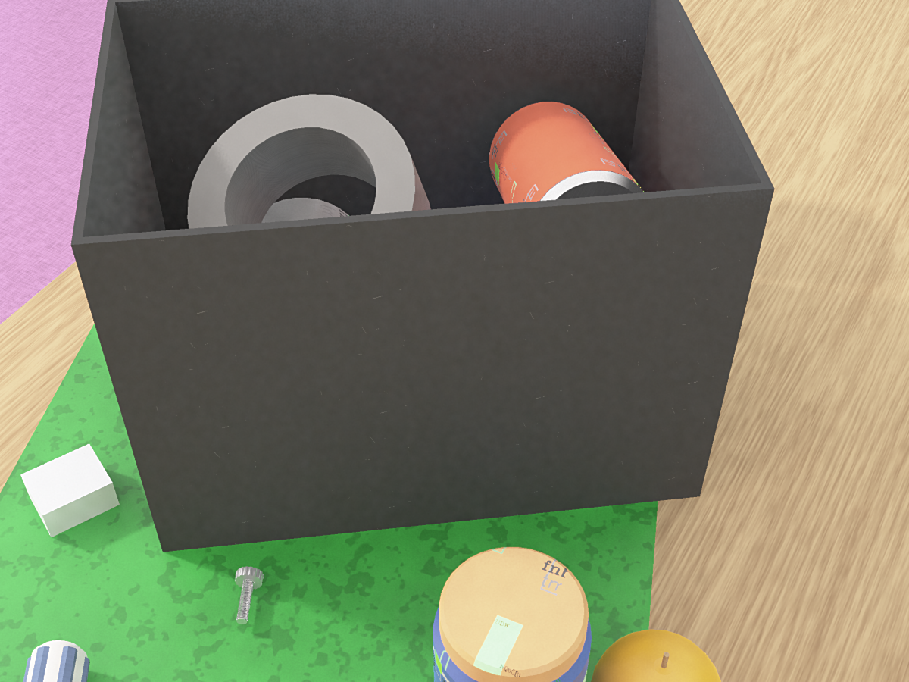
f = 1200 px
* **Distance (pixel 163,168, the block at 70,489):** 19.5 centimetres.
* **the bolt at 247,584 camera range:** 62.4 centimetres.
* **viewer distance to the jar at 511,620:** 50.0 centimetres.
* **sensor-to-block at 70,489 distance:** 65.4 centimetres.
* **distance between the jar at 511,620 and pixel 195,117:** 35.3 centimetres.
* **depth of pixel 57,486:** 65.6 centimetres.
